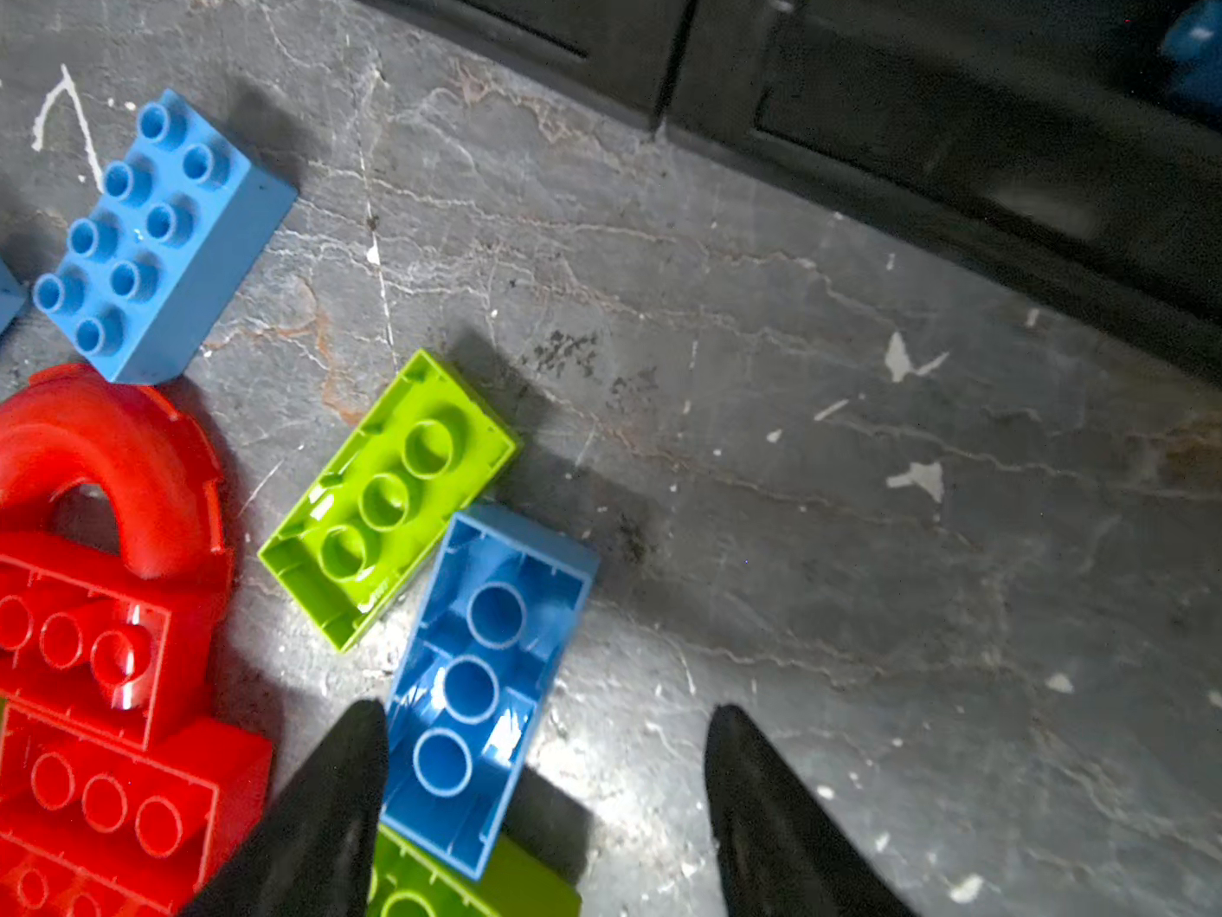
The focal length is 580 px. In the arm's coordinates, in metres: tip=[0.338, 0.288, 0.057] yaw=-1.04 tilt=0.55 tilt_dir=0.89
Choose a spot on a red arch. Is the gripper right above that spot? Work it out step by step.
Red arch: pixel (84, 463)
Spot straight below the gripper: (567, 666)
Gap right in the image: about -0.130 m
Gap up in the image: about 0.037 m
Image right, in the arm's axes = (cos(yaw), sin(yaw)) = (cos(-1.04), sin(-1.04)) = (0.506, -0.862)
Image up, in the arm's axes = (-sin(yaw), cos(yaw)) = (0.862, 0.506)
Move = gap right * image right + gap up * image up = -0.130 * (0.506, -0.862) + 0.037 * (0.862, 0.506) = (-0.034, 0.131) m
Goal = tip + move = (0.338, 0.288) + (-0.034, 0.131) = (0.304, 0.419) m
Distance to move = sqrt((-0.034)^2 + 0.131^2) = 0.135 m
Lined up (within 0.02 m)? 0.135 >= 0.02, so no
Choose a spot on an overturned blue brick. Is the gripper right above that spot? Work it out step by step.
Overturned blue brick: pixel (489, 668)
Spot straight below the gripper: (567, 666)
Gap right in the image: about -0.016 m
Gap up in the image: about -0.001 m
Image right, in the arm's axes = (cos(yaw), sin(yaw)) = (cos(-1.04), sin(-1.04)) = (0.506, -0.862)
Image up, in the arm's axes = (-sin(yaw), cos(yaw)) = (0.862, 0.506)
Move = gap right * image right + gap up * image up = -0.016 * (0.506, -0.862) + (-0.001) * (0.862, 0.506) = (-0.009, 0.013) m
Goal = tip + move = (0.338, 0.288) + (-0.009, 0.013) = (0.329, 0.301) m
Distance to move = sqrt((-0.009)^2 + 0.013^2) = 0.016 m
Lined up (within 0.02 m)? 0.016 < 0.02, so yes
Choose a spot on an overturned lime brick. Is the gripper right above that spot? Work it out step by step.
Overturned lime brick: pixel (387, 498)
Spot straight below the gripper: (567, 666)
Gap right in the image: about -0.046 m
Gap up in the image: about 0.030 m
Image right, in the arm's axes = (cos(yaw), sin(yaw)) = (cos(-1.04), sin(-1.04)) = (0.506, -0.862)
Image up, in the arm's axes = (-sin(yaw), cos(yaw)) = (0.862, 0.506)
Move = gap right * image right + gap up * image up = -0.046 * (0.506, -0.862) + 0.030 * (0.862, 0.506) = (0.003, 0.055) m
Goal = tip + move = (0.338, 0.288) + (0.003, 0.055) = (0.341, 0.343) m
Distance to move = sqrt(0.003^2 + 0.055^2) = 0.055 m
Lined up (within 0.02 m)? 0.055 >= 0.02, so no
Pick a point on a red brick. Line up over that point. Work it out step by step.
Red brick: pixel (22, 615)
Spot straight below the gripper: (567, 666)
Gap right in the image: about -0.146 m
Gap up in the image: about 0.000 m
Image right, in the arm's axes = (cos(yaw), sin(yaw)) = (cos(-1.04), sin(-1.04)) = (0.506, -0.862)
Image up, in the arm's axes = (-sin(yaw), cos(yaw)) = (0.862, 0.506)
Move = gap right * image right + gap up * image up = -0.146 * (0.506, -0.862) + 0.000 * (0.862, 0.506) = (-0.074, 0.126) m
Goal = tip + move = (0.338, 0.288) + (-0.074, 0.126) = (0.264, 0.414) m
Distance to move = sqrt((-0.074)^2 + 0.126^2) = 0.146 m
Lined up already (within 0.02 m)? 0.146 >= 0.02, so no
